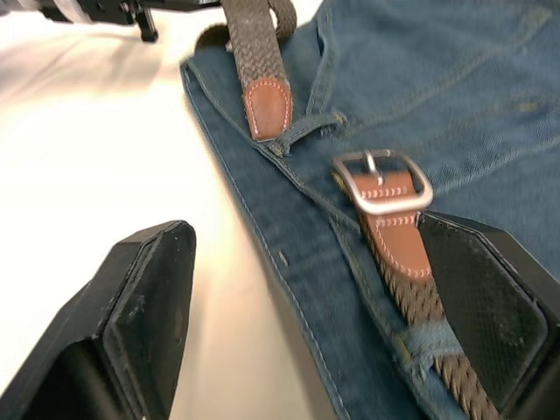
**Question:** If I'm looking through this camera, how far away is the surface at column 254, row 94? Measure in cm. Use a full sentence.
**Answer:** The surface at column 254, row 94 is at a depth of 21.3 cm.

**Question:** Which of the two, the surface at column 350, row 231 or the surface at column 214, row 97, is further from the camera? Use a full sentence.
**Answer:** When the surface at column 350, row 231 and the surface at column 214, row 97 are compared by camera distance, the farther is the surface at column 214, row 97.

**Question:** The surface at column 389, row 270 from the surface at column 171, row 237, distance? Measure in cm. Use a full sentence.
**Answer:** The vector from the surface at column 389, row 270 to the surface at column 171, row 237 has a length of 8.7 cm.

**Question:** Tell me the distance between the camera and the surface at column 241, row 125. Measure in cm. Use a full sentence.
**Answer:** The camera sees the surface at column 241, row 125 at a depth of 22.3 cm.

